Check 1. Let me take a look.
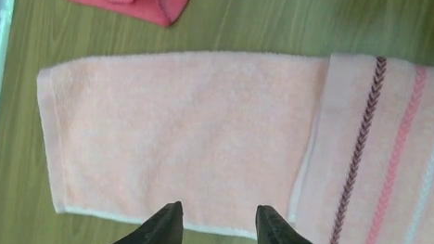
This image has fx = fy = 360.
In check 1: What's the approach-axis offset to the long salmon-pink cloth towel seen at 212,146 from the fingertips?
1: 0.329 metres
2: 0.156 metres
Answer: 2
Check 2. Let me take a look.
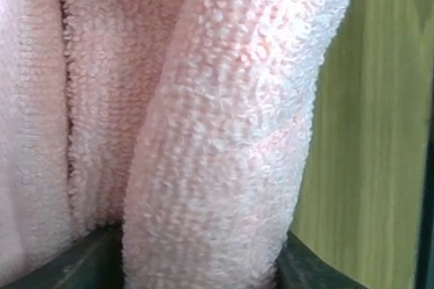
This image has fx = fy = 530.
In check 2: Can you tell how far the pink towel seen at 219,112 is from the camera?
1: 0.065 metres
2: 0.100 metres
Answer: 2
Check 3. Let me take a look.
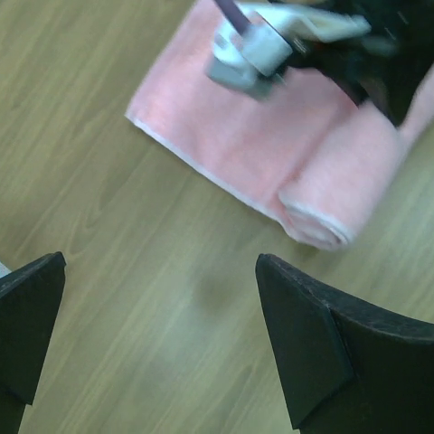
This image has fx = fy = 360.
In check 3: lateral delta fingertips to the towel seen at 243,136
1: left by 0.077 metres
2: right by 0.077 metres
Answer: 2
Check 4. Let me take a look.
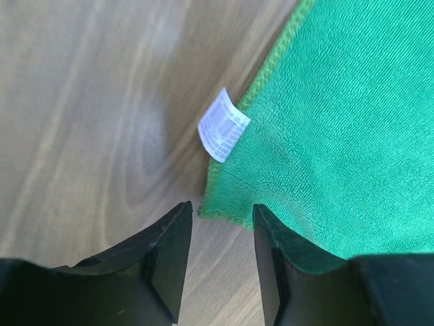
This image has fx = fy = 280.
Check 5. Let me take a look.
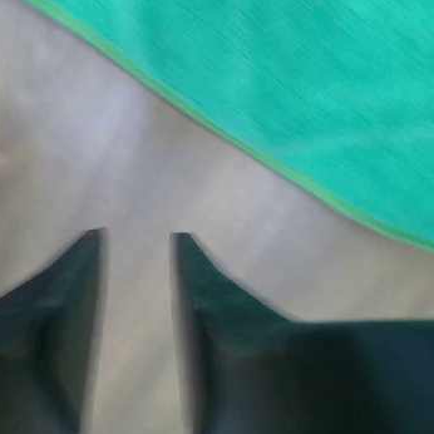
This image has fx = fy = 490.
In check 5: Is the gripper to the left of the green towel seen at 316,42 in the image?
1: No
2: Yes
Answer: 2
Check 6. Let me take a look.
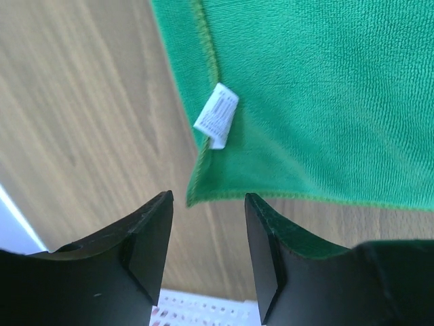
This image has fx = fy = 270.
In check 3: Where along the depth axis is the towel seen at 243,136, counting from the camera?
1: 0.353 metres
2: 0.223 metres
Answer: 1
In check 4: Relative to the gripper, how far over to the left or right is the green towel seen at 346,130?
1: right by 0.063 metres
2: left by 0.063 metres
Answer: 1
